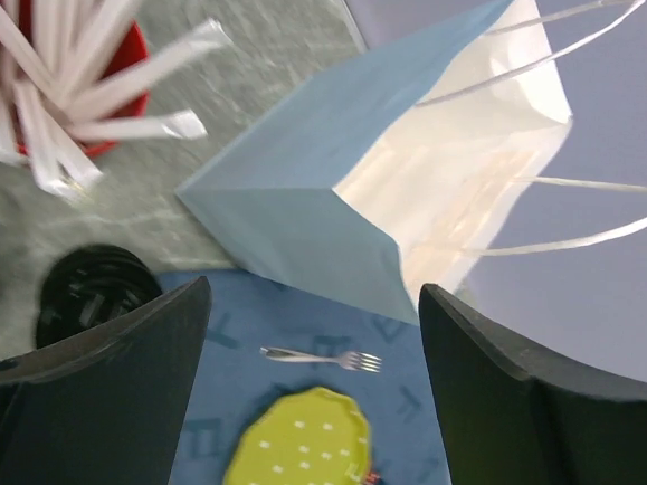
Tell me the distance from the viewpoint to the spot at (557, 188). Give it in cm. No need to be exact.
Roughly 48 cm from the viewpoint.

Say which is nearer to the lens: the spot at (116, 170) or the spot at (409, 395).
Going with the spot at (116, 170).

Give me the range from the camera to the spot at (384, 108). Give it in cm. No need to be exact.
Depth: 25 cm.

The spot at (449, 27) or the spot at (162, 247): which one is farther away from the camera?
That would be the spot at (162, 247).

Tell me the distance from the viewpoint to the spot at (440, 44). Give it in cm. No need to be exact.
Somewhere near 28 cm.

